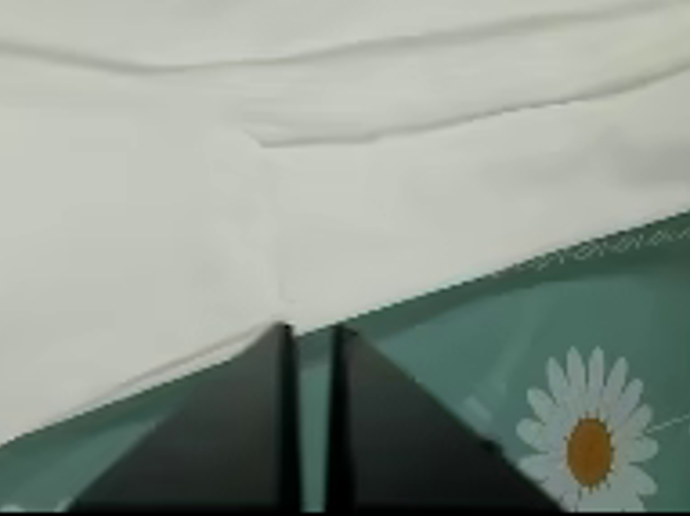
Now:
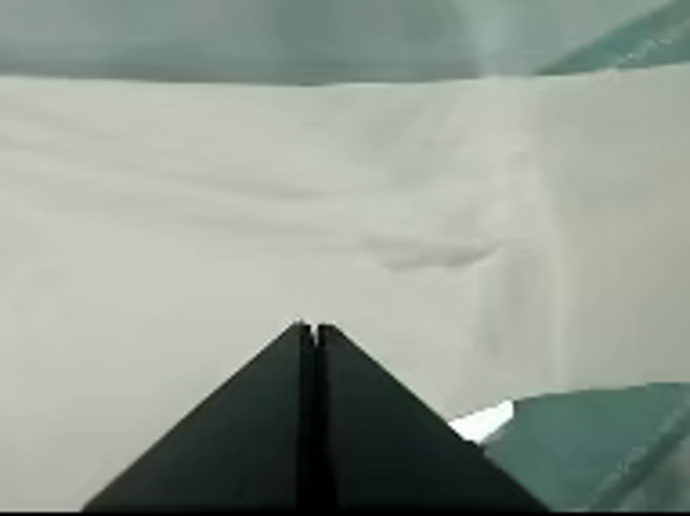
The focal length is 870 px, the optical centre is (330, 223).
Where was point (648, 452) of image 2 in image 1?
out of view
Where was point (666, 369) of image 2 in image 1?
out of view
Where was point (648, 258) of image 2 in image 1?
out of view
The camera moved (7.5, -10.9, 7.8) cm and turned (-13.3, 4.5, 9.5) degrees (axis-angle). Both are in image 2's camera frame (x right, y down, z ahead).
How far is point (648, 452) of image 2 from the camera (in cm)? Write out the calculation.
In image 1: out of view, so can't triangulate
Depth ≈ 54.9 cm
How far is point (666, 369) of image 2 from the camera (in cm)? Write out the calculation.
In image 1: out of view, so can't triangulate
Depth ≈ 56.1 cm
